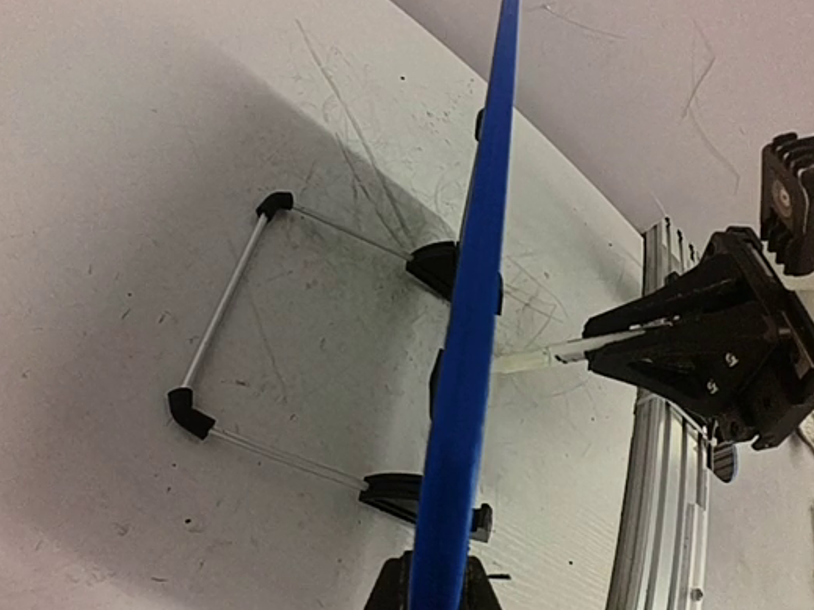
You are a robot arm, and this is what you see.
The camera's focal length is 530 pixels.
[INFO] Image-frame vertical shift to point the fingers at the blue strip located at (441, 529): Up.
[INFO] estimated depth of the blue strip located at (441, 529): 0.059 meters.
